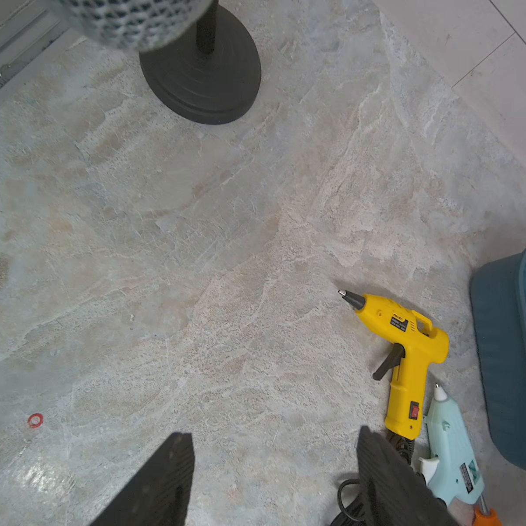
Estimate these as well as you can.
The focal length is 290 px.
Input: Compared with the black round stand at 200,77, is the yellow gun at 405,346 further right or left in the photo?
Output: Right.
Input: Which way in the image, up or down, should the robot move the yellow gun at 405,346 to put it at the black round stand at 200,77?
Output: Up.
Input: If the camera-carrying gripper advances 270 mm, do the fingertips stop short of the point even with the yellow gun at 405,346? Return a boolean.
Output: False
